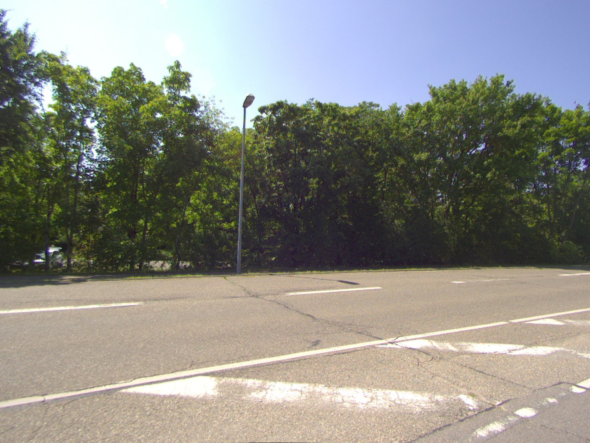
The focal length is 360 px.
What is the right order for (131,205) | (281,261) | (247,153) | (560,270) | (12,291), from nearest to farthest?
(12,291), (560,270), (131,205), (247,153), (281,261)

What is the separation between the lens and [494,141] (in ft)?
69.5

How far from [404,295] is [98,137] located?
1588 cm

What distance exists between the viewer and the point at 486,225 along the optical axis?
2446 cm

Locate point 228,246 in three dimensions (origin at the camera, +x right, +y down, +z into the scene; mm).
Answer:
(-3621, 1293, 19595)

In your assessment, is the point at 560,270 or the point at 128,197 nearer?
the point at 560,270

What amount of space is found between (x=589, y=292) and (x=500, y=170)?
1159cm

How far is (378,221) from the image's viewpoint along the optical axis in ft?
68.9

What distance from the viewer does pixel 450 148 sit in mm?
23030

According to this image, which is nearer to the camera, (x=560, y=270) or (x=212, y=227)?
(x=560, y=270)

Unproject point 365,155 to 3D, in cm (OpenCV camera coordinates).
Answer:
(376, -339, 1965)

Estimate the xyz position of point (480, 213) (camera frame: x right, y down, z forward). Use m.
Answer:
(12.20, -0.49, 24.56)

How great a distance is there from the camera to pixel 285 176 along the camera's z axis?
20392 millimetres

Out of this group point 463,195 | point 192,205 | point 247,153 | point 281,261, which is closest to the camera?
point 247,153

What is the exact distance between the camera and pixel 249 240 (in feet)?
64.5

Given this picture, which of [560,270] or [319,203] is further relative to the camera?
[319,203]

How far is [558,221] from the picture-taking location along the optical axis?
2830cm

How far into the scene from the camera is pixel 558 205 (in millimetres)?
28635

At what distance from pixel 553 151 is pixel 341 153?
1734cm

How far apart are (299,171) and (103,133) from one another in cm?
947

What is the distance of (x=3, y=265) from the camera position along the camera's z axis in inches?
626

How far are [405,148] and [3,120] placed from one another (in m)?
19.8

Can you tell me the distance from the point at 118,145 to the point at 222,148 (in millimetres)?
5586
